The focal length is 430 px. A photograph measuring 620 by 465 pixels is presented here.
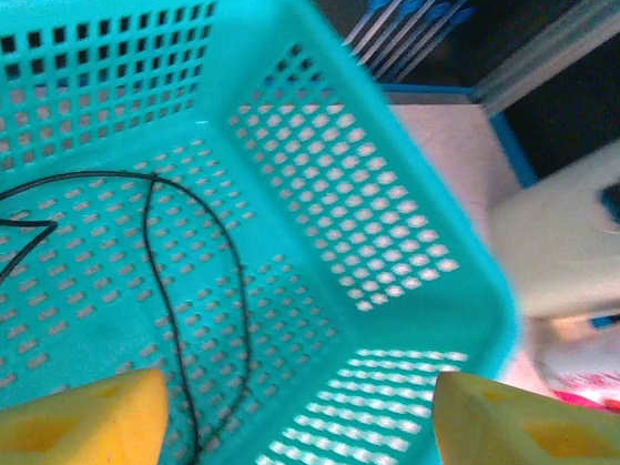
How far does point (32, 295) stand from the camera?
21.2 cm

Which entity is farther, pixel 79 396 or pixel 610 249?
pixel 610 249

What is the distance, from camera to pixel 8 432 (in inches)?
2.54

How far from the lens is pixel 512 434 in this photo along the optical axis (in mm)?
66

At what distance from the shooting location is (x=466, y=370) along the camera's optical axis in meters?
0.219

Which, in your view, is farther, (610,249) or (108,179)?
(610,249)

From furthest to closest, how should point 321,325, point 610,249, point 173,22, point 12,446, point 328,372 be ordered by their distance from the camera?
point 610,249 > point 321,325 > point 328,372 > point 173,22 > point 12,446

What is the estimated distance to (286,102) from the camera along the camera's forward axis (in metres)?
0.281

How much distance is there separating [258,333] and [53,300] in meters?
0.117

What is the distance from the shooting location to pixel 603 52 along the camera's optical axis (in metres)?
0.485

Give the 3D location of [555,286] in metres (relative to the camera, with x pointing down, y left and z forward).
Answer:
(0.048, -0.217, 0.388)

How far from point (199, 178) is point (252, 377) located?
13.3 cm

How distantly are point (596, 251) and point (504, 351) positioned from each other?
0.621 ft

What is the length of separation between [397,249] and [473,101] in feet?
1.197

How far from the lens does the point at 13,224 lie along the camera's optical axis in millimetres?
214

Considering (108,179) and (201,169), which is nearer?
(108,179)

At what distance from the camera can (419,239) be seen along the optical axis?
10.38 inches

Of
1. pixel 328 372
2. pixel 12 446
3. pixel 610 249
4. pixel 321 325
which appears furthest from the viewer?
pixel 610 249

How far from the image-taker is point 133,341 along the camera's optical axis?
0.229m

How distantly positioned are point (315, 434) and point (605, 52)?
512 mm

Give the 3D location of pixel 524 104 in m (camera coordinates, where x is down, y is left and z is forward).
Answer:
(-0.162, -0.272, 0.558)

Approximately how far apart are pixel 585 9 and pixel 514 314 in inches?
15.64

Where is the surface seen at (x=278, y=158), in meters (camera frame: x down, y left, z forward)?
(-0.053, 0.022, 0.308)
